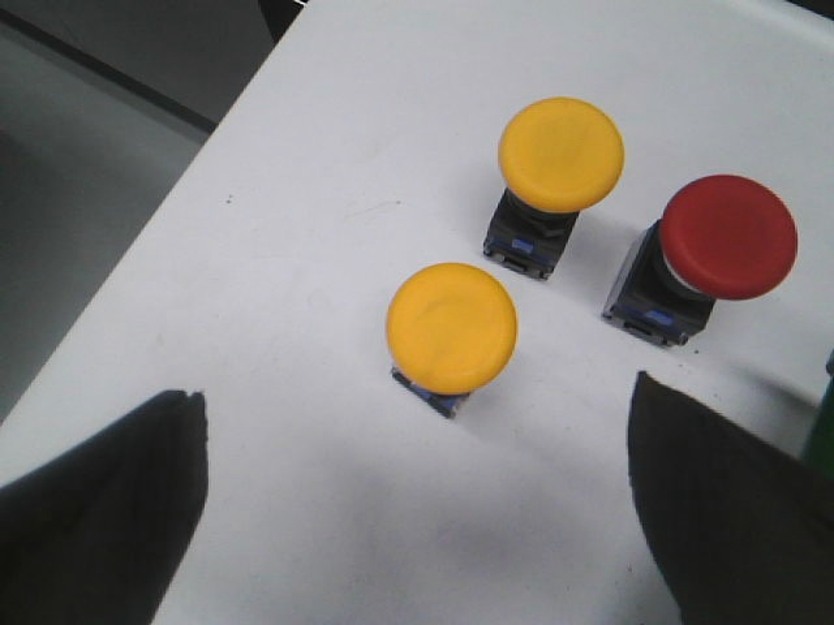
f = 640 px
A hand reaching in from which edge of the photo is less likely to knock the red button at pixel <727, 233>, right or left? left
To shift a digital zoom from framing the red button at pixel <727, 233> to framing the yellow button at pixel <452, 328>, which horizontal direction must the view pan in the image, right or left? left
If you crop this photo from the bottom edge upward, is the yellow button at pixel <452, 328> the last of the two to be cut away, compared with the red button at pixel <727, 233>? no
